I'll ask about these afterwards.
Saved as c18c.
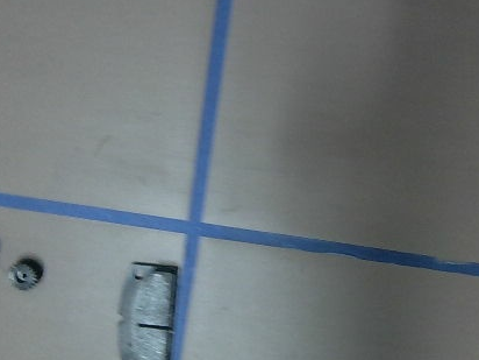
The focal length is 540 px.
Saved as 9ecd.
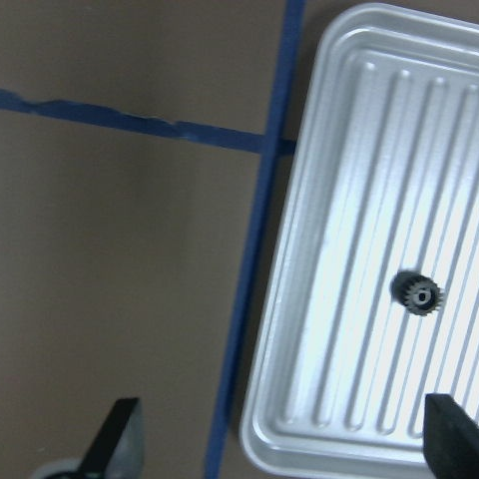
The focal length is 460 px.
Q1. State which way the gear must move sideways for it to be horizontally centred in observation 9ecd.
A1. left

